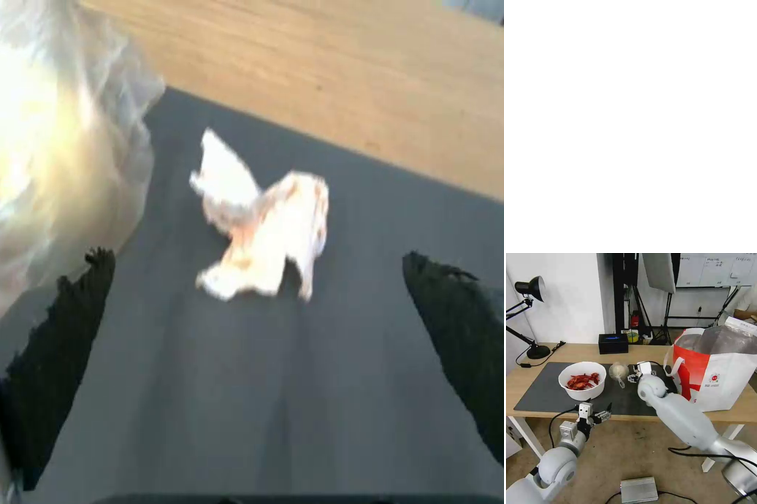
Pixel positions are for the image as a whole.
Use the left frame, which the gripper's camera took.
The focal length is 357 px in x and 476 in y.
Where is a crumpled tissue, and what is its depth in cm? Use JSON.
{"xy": [265, 222], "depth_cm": 18.0}
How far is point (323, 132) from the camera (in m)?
0.261
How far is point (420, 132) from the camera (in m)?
0.293
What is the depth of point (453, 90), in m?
0.341
